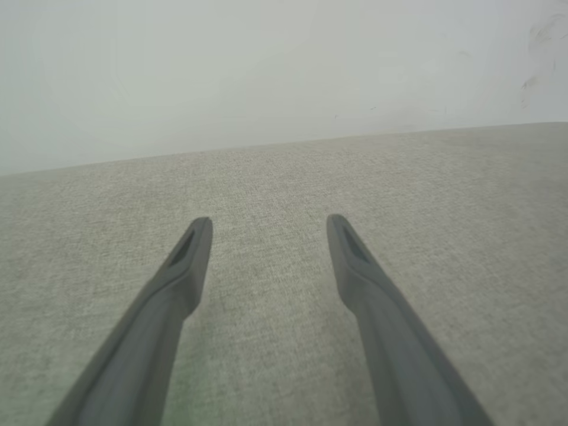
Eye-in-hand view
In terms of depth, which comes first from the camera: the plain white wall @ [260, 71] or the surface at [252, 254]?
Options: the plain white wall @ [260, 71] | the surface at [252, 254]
the surface at [252, 254]
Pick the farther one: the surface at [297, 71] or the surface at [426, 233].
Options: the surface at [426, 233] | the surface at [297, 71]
the surface at [297, 71]
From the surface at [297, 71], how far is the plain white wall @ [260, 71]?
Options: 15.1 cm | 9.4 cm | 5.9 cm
5.9 cm
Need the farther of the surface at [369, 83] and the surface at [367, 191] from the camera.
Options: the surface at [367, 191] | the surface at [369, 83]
the surface at [369, 83]
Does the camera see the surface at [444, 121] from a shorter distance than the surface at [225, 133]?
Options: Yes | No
No
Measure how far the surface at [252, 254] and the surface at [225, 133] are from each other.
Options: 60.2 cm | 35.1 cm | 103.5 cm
35.1 cm
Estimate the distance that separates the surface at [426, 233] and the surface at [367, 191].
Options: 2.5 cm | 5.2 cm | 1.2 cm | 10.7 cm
5.2 cm
